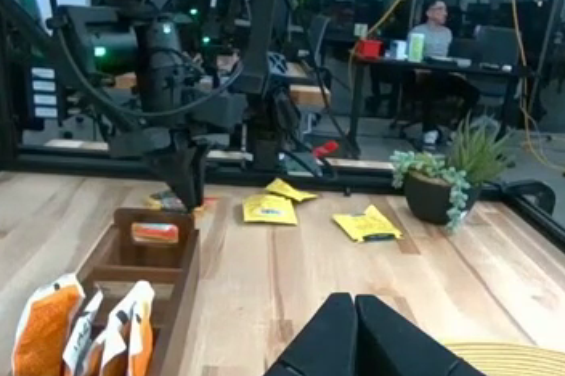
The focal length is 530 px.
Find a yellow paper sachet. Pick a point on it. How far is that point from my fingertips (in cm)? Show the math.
Where the fingertips would meet: at (364, 324), depth ~ 10.9 cm
Yellow paper sachet: at (268, 209), depth ~ 65.2 cm
Ahead = object depth - fingertip depth = 65.2 - 10.9 = 54.3 cm
Right of the fingertips ~ -6.6 cm
Down from the fingertips ~ -5.0 cm
Total distance = sqrt(ahead**2 + right**2 + down**2) = sqrt(54.3**2 + (-6.6)**2 + (-5.0)**2) = 54.9 cm
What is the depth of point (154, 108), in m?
0.52
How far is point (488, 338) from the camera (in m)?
0.45
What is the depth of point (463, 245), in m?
0.62
